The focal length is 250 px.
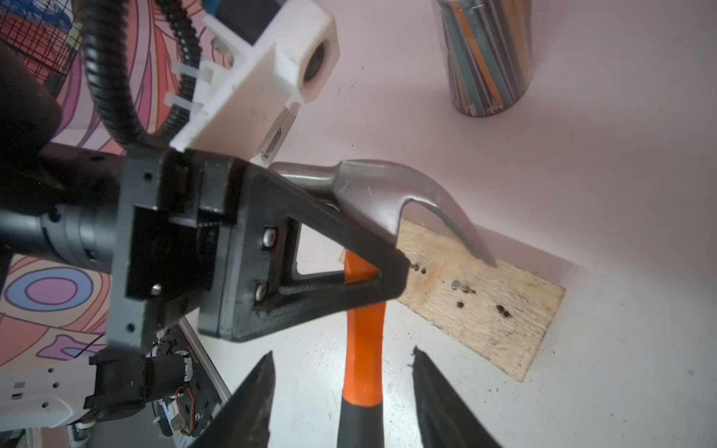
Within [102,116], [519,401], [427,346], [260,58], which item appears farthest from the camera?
[427,346]

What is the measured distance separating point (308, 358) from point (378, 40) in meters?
0.484

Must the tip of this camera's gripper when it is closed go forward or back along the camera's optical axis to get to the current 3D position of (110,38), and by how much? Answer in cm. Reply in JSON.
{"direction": "back", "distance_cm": 1.9}

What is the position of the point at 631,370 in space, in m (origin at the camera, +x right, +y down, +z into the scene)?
(0.224, 0.107, 0.196)

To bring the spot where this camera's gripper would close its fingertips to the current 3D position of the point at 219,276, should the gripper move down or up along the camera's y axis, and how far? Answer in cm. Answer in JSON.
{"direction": "up", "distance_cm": 3.2}

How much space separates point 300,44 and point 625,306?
301mm

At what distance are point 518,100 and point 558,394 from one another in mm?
280

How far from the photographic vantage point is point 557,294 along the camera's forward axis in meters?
0.199

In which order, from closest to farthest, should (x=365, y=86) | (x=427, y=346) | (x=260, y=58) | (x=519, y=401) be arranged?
(x=260, y=58) → (x=519, y=401) → (x=427, y=346) → (x=365, y=86)

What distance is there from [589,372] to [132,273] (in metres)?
0.315

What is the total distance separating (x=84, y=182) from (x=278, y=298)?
100 millimetres

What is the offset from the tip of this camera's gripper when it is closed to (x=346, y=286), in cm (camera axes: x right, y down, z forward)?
(-0.1, -2.7, 0.7)

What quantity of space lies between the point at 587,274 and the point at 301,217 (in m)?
0.268

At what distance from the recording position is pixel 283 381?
13.92 inches

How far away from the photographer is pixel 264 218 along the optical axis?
0.318 feet

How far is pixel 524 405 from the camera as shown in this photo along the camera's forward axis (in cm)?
22.1

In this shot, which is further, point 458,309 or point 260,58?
point 458,309

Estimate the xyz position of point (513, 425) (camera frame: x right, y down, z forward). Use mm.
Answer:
(148, 166, 221)

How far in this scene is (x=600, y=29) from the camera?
0.267 meters

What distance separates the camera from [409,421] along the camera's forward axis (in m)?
0.262

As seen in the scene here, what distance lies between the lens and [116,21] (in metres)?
0.076

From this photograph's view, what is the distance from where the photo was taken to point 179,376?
1.382ft

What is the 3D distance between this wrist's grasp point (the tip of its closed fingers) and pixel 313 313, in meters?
0.023

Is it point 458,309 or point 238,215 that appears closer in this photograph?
point 238,215

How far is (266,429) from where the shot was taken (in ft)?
0.259

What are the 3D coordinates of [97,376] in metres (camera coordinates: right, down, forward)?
(-0.334, 0.191, 0.336)

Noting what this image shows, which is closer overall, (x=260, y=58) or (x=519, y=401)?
(x=260, y=58)
